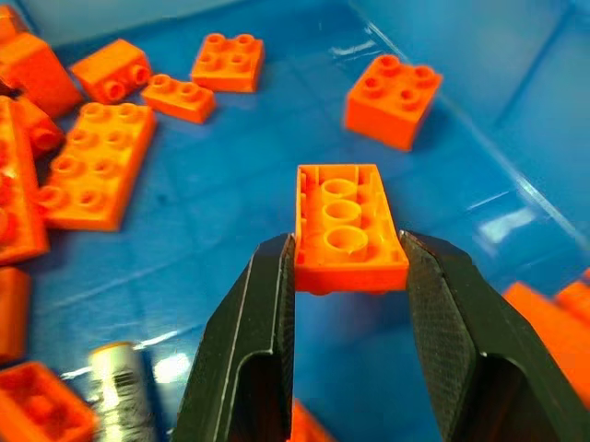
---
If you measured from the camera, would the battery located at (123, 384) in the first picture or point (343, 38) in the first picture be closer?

the battery located at (123, 384) in the first picture

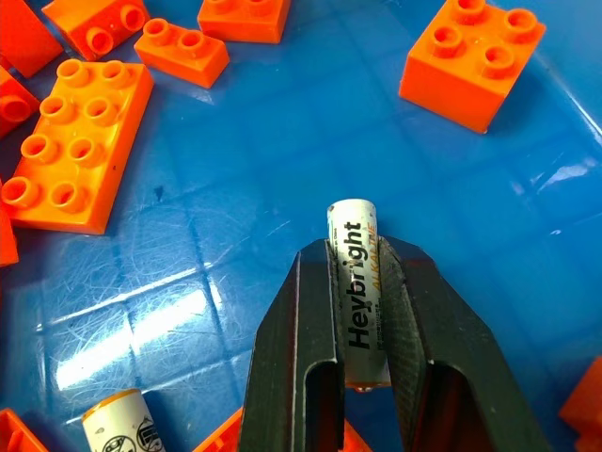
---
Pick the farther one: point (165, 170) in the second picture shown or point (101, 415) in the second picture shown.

point (165, 170) in the second picture shown

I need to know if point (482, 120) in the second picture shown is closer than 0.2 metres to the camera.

yes

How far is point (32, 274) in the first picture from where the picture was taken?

0.14 metres

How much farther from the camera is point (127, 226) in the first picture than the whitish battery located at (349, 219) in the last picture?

0.05 metres

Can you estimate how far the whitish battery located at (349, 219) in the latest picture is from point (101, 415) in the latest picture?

0.08 metres

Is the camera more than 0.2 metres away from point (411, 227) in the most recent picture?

no

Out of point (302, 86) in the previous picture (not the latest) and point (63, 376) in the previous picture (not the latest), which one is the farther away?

point (302, 86) in the previous picture (not the latest)

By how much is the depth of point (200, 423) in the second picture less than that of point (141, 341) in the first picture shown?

0.03 metres

